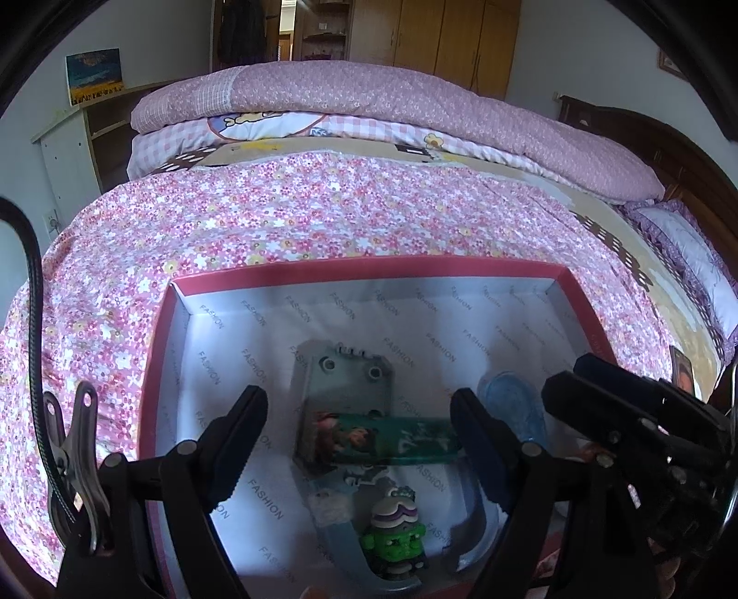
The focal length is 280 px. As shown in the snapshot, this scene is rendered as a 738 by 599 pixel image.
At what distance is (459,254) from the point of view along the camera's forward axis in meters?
0.218

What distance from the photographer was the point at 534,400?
13.6cm

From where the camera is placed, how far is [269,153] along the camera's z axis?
17.48 inches

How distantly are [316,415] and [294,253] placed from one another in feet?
0.390

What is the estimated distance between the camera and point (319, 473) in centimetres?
10.4

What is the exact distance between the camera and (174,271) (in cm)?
17.8

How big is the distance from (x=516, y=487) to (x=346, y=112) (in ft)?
2.226

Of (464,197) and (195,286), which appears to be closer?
(195,286)

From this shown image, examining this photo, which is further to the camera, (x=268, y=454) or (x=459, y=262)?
(x=459, y=262)

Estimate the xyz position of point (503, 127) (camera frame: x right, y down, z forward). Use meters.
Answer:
(0.383, -0.491, 0.544)

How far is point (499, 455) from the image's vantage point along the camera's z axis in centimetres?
7.0

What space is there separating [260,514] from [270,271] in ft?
0.412

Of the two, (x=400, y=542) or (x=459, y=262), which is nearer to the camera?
(x=400, y=542)

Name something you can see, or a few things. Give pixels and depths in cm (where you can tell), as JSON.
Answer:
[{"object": "grey toy plate", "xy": [351, 378], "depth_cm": 14.0}, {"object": "green cartoon-printed tube", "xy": [383, 443], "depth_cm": 11.3}, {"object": "green figurine", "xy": [397, 539], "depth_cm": 8.9}, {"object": "white shelf", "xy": [65, 138]}, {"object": "blue curved track", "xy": [486, 544]}, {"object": "red-rimmed box", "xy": [351, 272], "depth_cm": 16.0}]

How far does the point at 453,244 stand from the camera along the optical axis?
0.223m

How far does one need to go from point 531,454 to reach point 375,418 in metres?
0.070

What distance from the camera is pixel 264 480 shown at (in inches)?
4.43

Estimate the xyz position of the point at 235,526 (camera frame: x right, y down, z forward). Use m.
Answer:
(-0.058, 0.100, 0.097)
